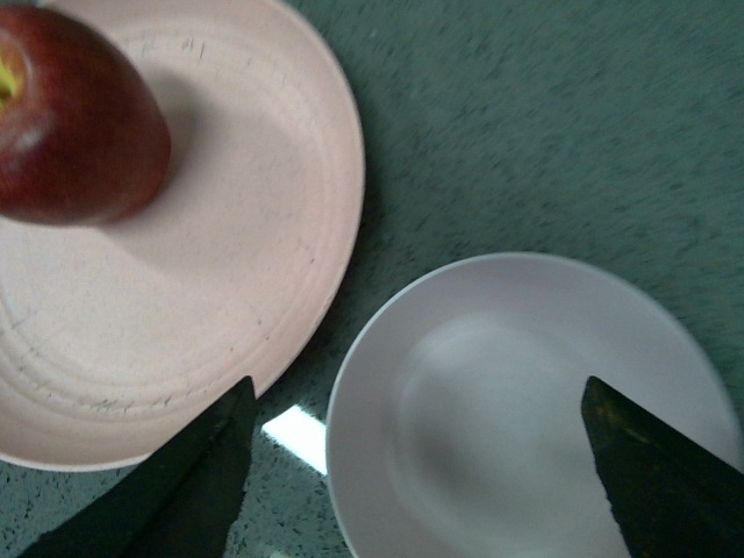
Tapping the apple seen at 84,128 on its right edge sends it which way, toward the centre or away from the centre of the image? Format: JSON
=> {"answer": "away from the centre"}
Which side of the apple seen at 84,128 would you tap to send it away from the middle of the picture, left or right? Format: JSON
=> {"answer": "right"}
